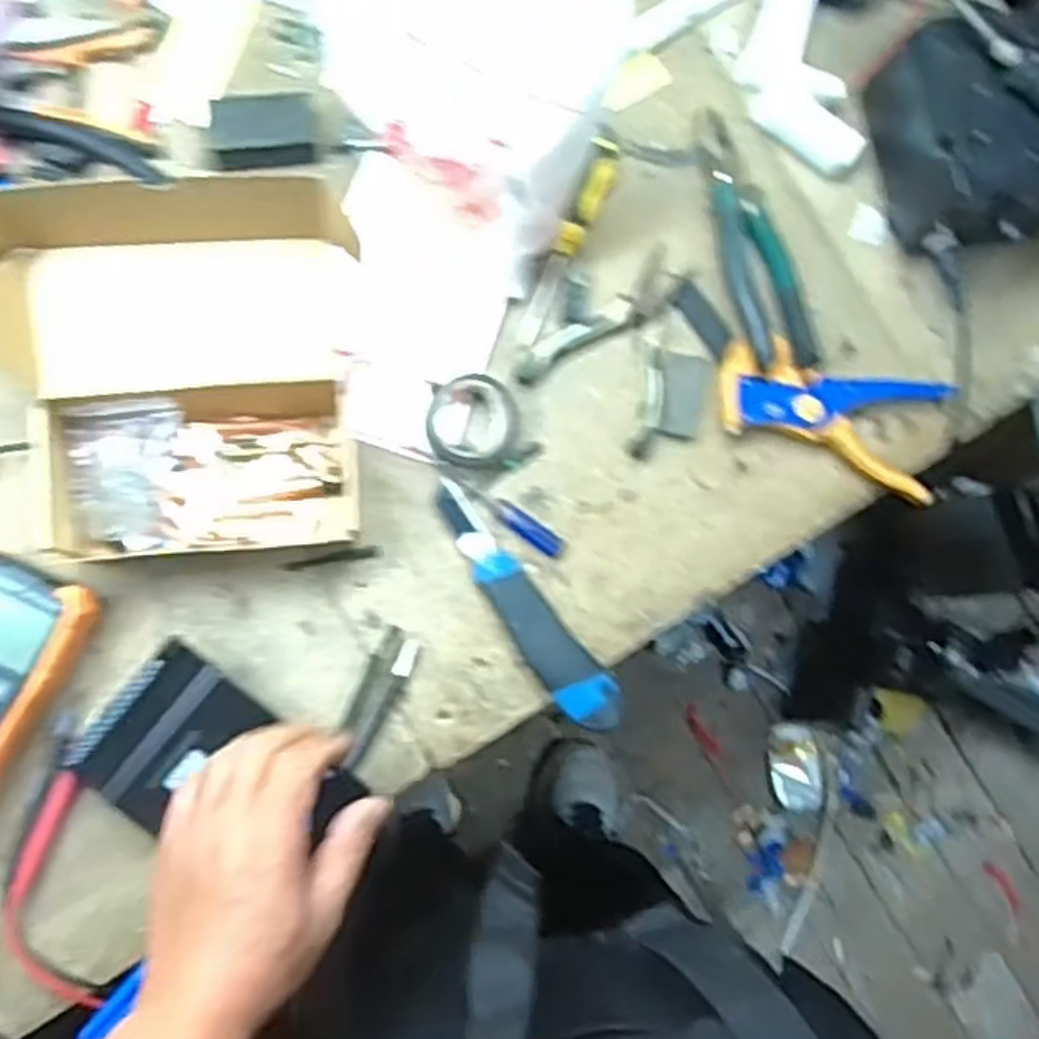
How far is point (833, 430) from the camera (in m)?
0.664
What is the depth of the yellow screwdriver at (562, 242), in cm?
66.3
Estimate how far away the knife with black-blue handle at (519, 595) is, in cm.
63.0
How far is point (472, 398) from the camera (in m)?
0.634
